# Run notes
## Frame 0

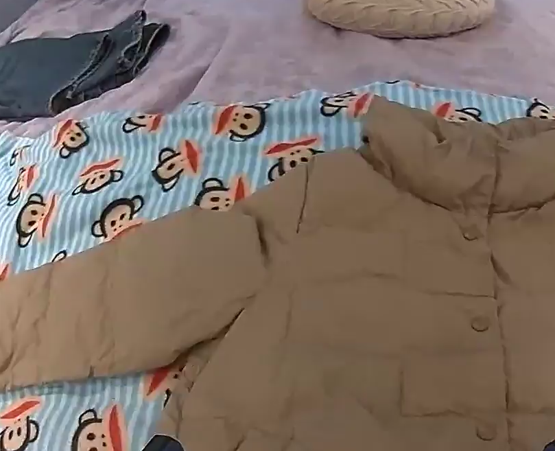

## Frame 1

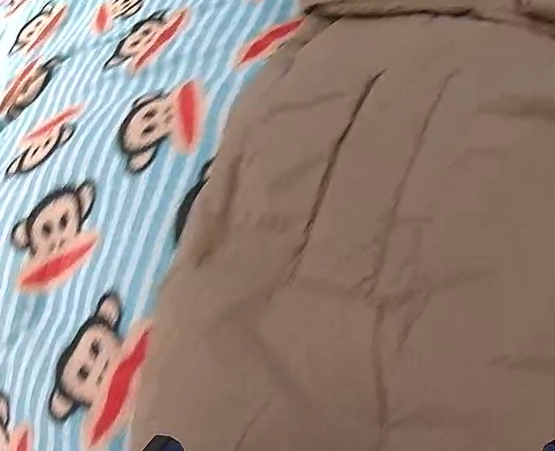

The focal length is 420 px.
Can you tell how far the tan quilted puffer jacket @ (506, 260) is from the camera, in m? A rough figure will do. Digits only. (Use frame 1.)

0.16

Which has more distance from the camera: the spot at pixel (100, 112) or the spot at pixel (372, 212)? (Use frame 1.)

spot at pixel (100, 112)

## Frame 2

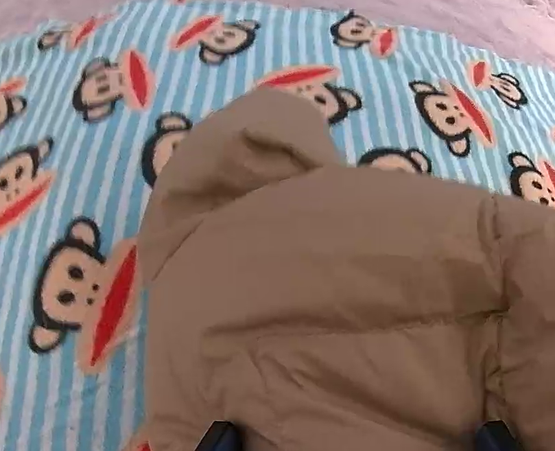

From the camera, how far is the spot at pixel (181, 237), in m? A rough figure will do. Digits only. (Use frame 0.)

0.43

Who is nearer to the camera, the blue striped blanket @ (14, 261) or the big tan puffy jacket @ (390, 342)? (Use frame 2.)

big tan puffy jacket

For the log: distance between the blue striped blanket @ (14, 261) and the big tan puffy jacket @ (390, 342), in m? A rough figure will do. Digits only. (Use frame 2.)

0.24

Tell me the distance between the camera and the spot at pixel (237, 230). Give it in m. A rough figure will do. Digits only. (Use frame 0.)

0.40

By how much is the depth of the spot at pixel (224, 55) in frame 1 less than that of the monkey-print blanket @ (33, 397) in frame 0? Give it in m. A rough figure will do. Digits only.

0.07

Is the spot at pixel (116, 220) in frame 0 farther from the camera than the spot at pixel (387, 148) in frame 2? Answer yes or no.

Yes

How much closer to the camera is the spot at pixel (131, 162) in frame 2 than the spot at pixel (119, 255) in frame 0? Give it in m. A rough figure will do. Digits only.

0.17

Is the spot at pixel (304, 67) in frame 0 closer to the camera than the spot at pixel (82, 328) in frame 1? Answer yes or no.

No

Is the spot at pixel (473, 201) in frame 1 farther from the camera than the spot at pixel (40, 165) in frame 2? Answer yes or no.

No

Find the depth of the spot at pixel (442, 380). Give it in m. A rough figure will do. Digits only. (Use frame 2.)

0.11

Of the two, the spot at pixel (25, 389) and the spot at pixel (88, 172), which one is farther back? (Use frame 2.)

spot at pixel (88, 172)

